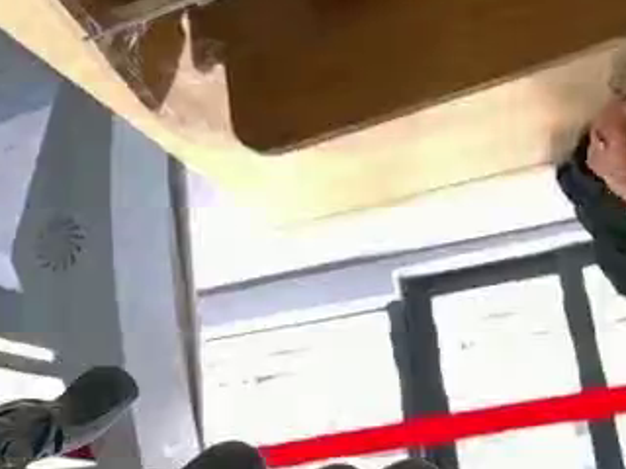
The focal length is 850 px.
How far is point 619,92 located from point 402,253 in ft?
9.652

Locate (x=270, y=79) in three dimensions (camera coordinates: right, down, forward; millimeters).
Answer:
(-9, -32, 178)

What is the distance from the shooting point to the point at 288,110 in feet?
0.572

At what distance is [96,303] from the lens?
126.4 centimetres

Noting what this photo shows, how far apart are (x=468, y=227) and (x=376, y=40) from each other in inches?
122.88

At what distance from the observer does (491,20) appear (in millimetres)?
159

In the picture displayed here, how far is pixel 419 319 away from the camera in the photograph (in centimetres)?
357.6

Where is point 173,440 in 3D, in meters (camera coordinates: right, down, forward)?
(-0.218, 0.320, 1.280)

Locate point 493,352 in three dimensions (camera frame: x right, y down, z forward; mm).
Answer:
(713, 479, 3469)

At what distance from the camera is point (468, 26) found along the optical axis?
0.161 m

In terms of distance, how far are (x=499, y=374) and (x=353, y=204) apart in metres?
2.950

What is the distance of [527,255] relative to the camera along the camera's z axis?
11.323ft

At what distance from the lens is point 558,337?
341.0 centimetres

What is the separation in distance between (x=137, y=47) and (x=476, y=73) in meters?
0.066

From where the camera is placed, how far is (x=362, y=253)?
3.389 m

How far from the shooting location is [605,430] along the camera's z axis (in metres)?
3.191

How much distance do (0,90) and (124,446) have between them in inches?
39.05

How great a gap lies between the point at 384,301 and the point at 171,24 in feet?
10.988
